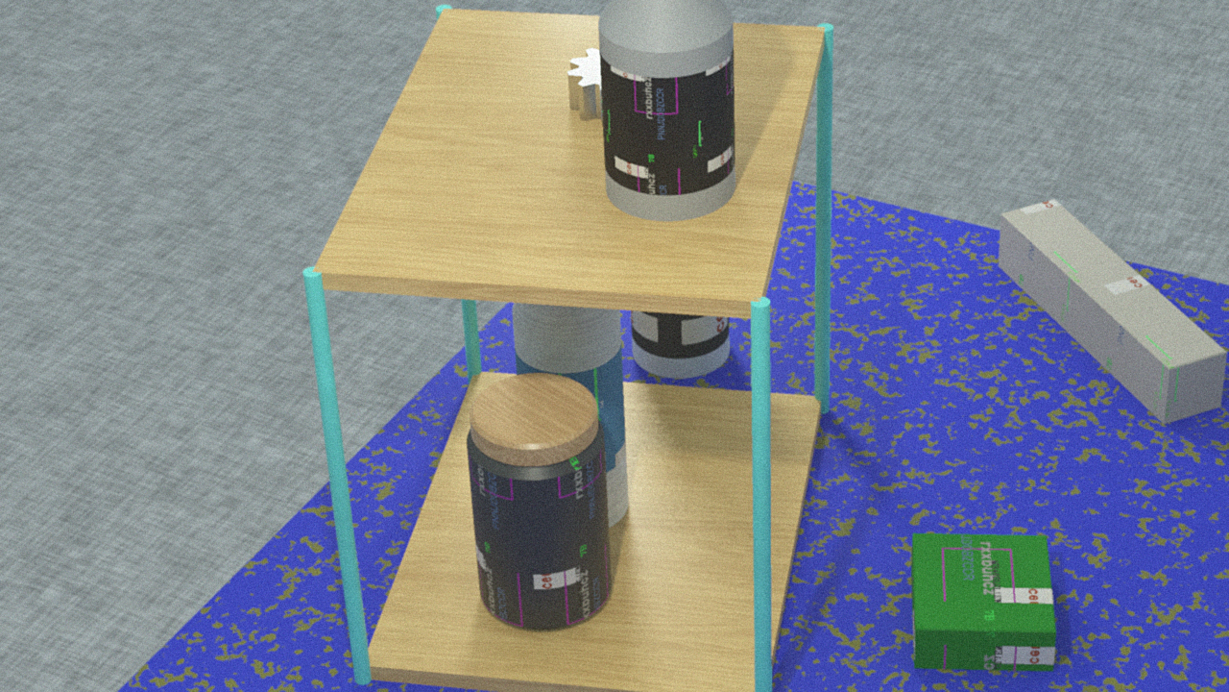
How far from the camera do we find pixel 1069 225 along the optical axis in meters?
1.677

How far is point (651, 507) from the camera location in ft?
4.928

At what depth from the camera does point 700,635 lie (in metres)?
1.408

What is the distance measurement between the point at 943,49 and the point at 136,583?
1.477 meters

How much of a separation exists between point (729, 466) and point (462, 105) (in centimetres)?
29.2

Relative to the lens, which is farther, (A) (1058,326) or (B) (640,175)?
(A) (1058,326)

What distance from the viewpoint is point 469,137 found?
4.445ft

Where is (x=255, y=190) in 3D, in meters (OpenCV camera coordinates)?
(-0.469, -0.203, 3.364)

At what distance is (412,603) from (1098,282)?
1.614 feet

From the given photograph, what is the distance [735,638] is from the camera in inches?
55.31

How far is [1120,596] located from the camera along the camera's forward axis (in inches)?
56.56

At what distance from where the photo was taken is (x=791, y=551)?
1.465 meters

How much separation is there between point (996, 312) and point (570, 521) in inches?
16.55

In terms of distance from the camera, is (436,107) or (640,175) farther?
(436,107)

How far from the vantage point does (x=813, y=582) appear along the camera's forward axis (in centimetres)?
145.6

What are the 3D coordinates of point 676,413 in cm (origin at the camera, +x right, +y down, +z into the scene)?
(3.8, 4.2, 157.8)

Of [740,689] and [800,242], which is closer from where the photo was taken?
[740,689]
